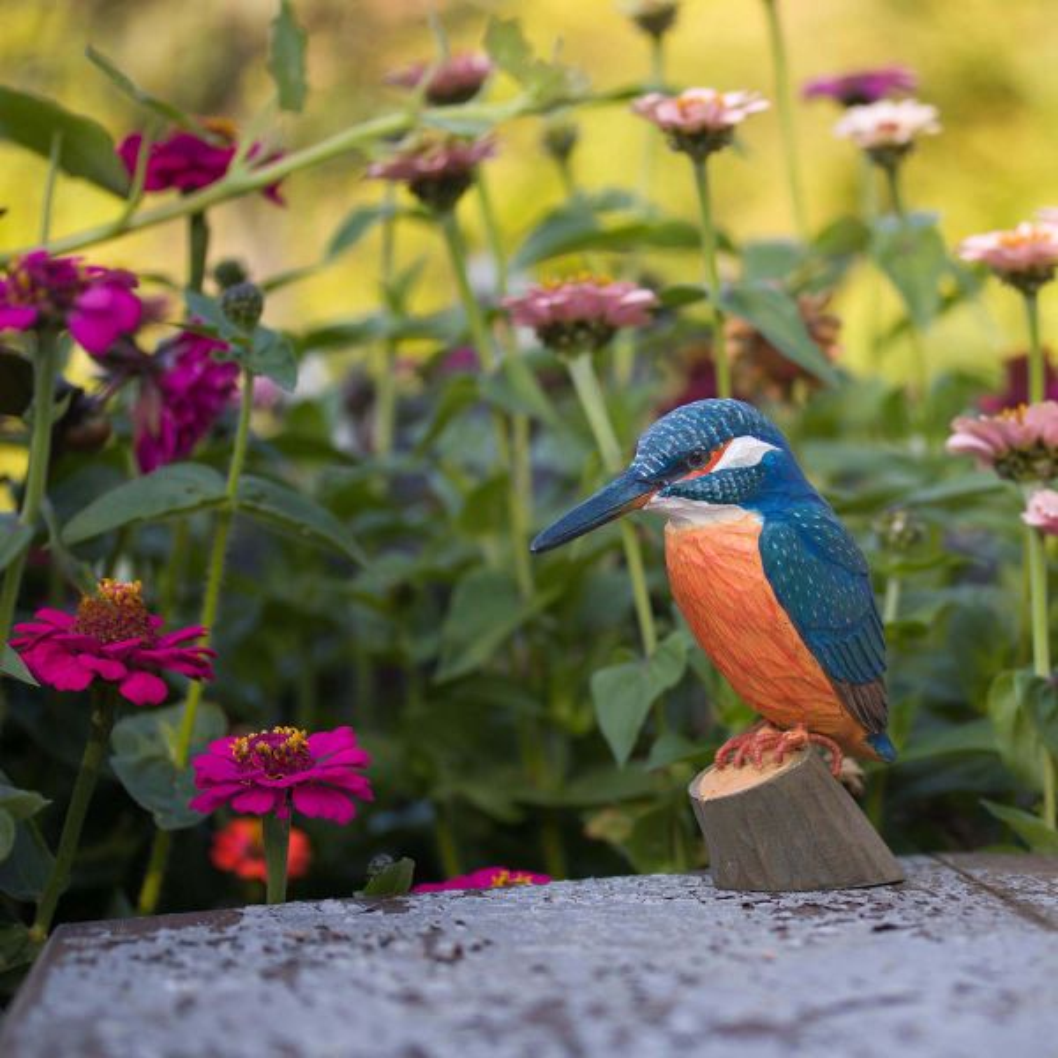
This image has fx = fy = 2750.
how far is the carved wooden kingfisher figurine at column 759, row 577 from the green flower stem at column 205, row 621 in real life
Measure in inches. Roughly is fine. Answer: 7
Camera distance of the green flower stem at column 205, row 621? Measure in inches. Roughly is fine. Answer: 31
Camera-to-carved wooden kingfisher figurine at column 759, row 577 range? Measure in inches. Roughly is fine. Answer: 28
